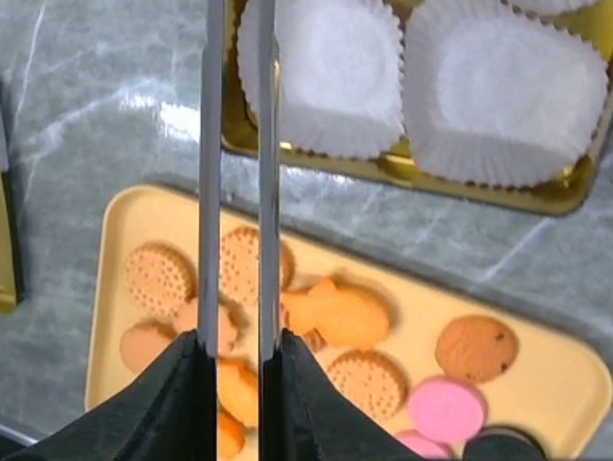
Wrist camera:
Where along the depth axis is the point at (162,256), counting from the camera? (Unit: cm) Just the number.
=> 38.3
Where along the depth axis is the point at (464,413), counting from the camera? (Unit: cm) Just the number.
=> 36.9
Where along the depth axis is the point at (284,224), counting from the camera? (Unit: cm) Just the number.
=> 36.8
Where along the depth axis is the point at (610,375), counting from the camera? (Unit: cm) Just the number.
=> 34.7
